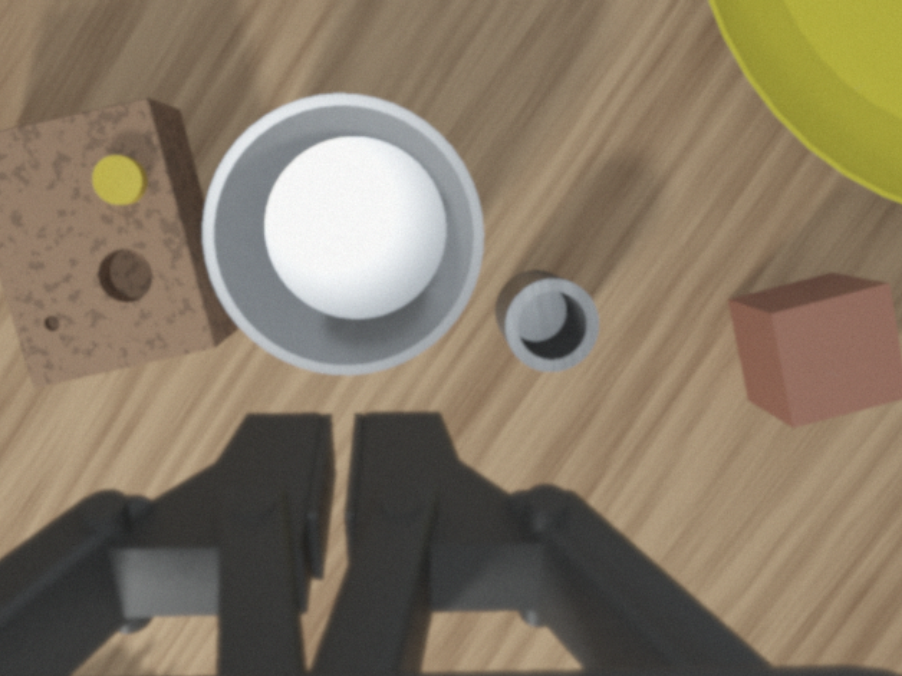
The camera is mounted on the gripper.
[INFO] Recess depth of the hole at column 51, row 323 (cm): 0.4cm
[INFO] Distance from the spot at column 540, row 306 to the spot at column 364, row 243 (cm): 7.1cm
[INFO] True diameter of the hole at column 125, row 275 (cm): 1.8cm
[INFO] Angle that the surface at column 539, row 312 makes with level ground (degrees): 0 degrees
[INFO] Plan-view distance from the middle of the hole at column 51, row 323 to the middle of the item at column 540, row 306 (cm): 16.5cm
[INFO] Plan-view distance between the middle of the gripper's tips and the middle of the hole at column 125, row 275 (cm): 8.4cm
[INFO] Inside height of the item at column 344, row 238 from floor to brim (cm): 6.4cm
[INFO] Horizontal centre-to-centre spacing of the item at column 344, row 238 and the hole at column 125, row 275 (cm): 7.4cm
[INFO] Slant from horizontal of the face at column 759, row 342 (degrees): 90 degrees
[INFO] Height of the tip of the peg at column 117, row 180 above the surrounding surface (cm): 0.7cm
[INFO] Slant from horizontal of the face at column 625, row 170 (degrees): 0 degrees
